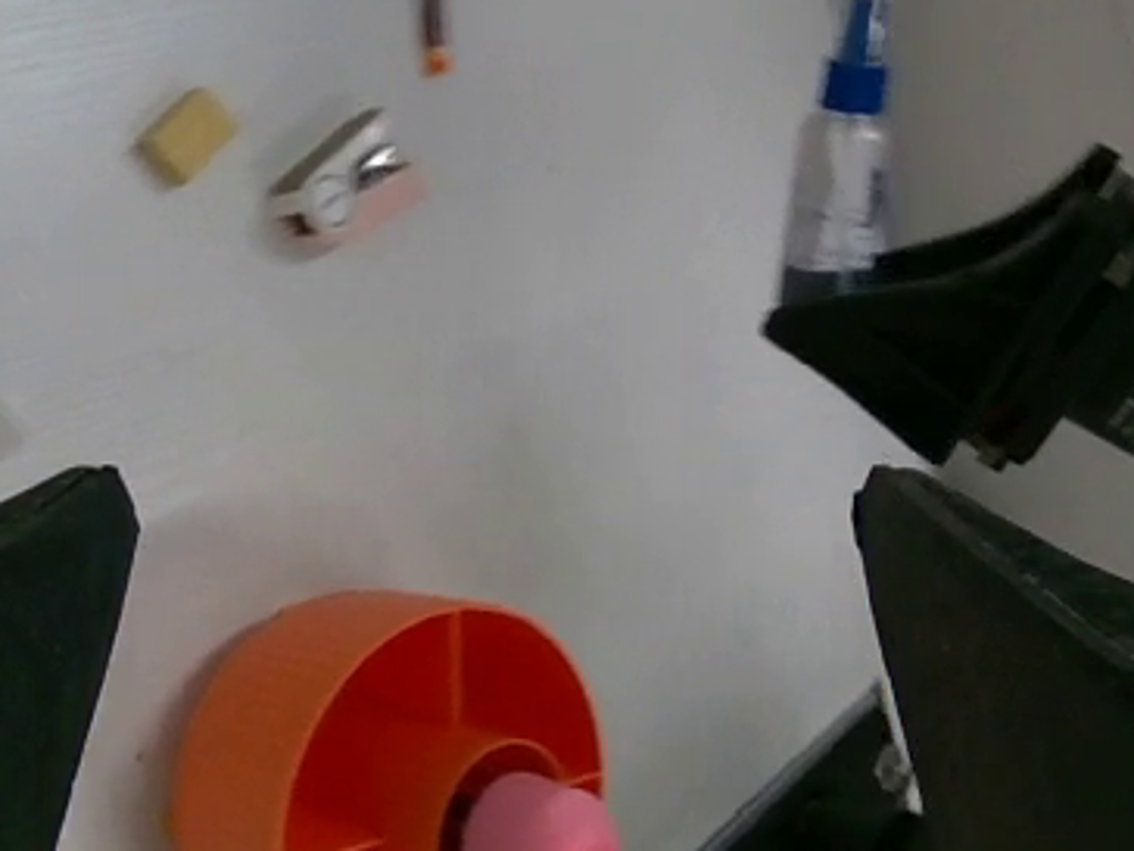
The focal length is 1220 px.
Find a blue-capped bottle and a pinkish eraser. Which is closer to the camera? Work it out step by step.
Blue-capped bottle: pixel (833, 244), depth: about 42.5 cm
Pinkish eraser: pixel (543, 846), depth: about 37.8 cm
Comparison: 37.8 < 42.5
Closer: pinkish eraser
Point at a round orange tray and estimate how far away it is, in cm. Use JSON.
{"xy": [350, 727], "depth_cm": 43.5}
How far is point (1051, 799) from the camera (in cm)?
9.6
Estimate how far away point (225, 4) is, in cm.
48.5
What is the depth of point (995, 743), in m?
0.108
